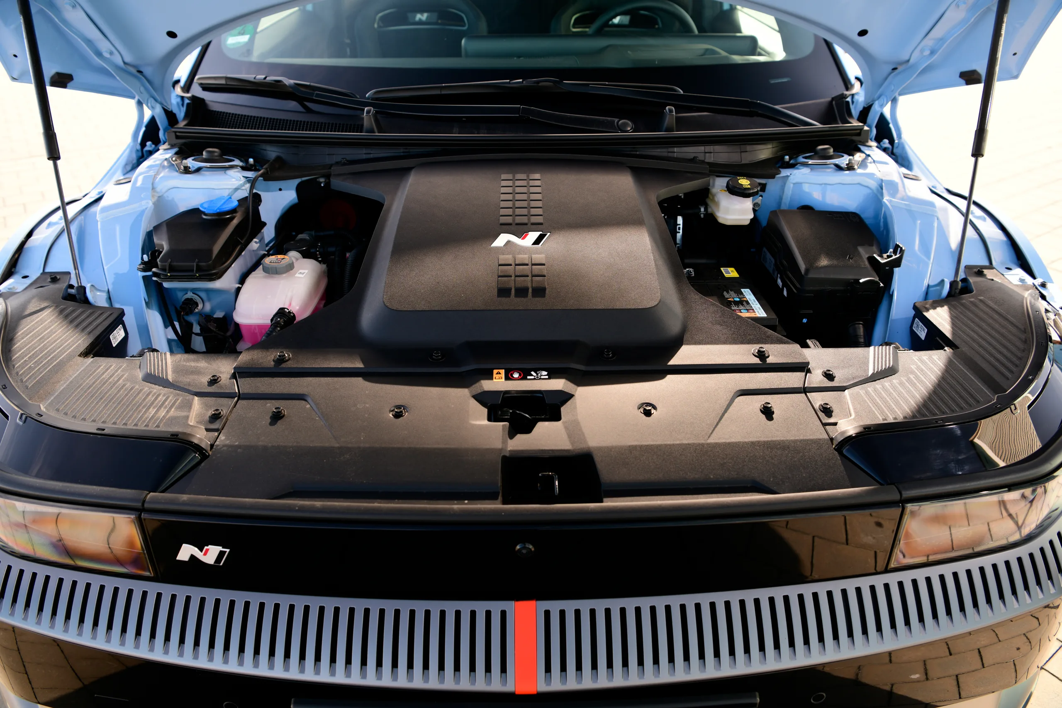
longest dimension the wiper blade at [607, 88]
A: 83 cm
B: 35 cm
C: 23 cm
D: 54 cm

A: 83 cm

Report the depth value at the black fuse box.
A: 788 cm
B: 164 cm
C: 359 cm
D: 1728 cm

B: 164 cm

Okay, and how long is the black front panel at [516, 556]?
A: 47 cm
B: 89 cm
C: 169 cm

B: 89 cm

